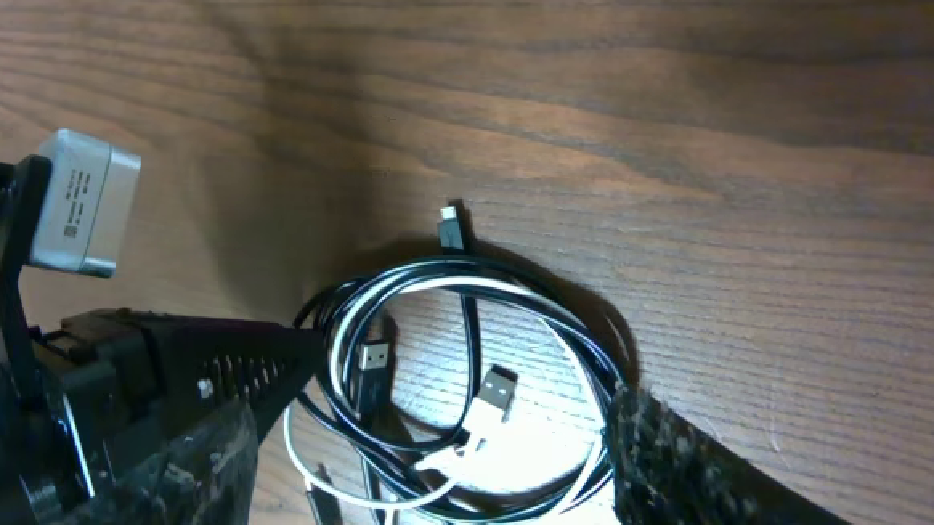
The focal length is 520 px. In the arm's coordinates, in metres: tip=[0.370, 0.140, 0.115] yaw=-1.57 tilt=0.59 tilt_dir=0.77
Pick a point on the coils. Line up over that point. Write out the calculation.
Coils: at (472, 376)
Spot straight below the gripper: (553, 342)
Error right in the picture ≈ -0.033 m
Error up in the picture ≈ -0.017 m
Picture right, in the arm's axes = (cos(yaw), sin(yaw)) = (cos(-1.57), sin(-1.57)) = (0.001, -1.000)
Picture up, in the arm's axes = (-sin(yaw), cos(yaw)) = (1.000, 0.001)
Move = error right × picture right + error up × picture up = -0.033 × (0.001, -1.000) + (-0.017) × (1.000, 0.001) = (-0.017, 0.033) m
Goal = tip + move = (0.370, 0.140) + (-0.017, 0.033) = (0.353, 0.173) m
Length of the move = √((-0.017)² + 0.033²) = 0.037 m
Lined up before the move (within 0.02 m)? 0.037 ≥ 0.02, so no
